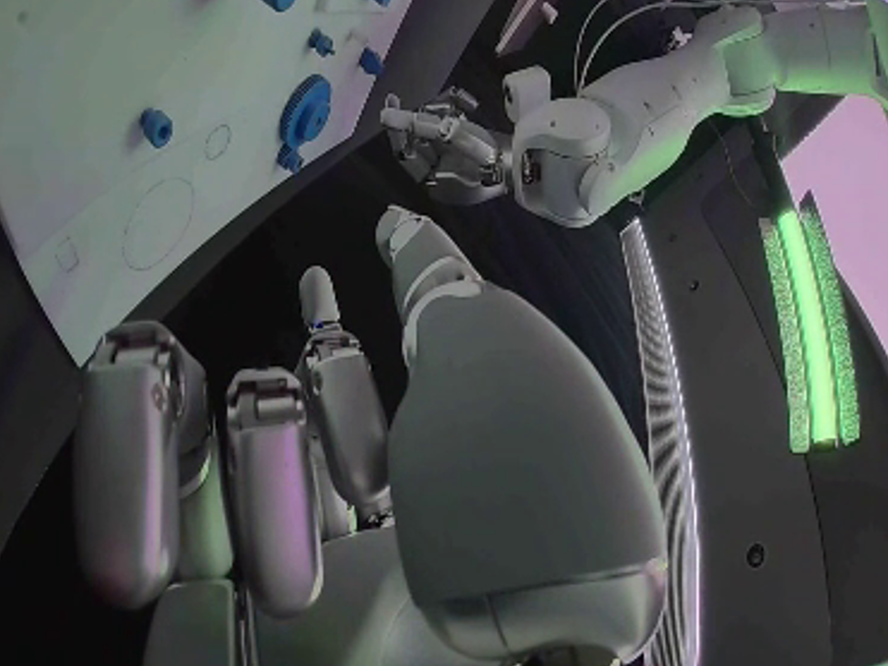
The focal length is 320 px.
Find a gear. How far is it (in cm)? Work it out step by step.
Position in the image: (305, 113)
Endpoints: (278, 156), (327, 82)
Size in the image = sqrt((327 - 278)^2 + (156 - 82)^2) = 89 px
True size ≈ 7.2 cm
Depth = focal length * true size / size in the image = 320 * 7.2 / 89 = 25.9 cm
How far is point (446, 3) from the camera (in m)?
0.371
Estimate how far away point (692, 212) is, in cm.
185.5
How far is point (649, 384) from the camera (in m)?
1.472
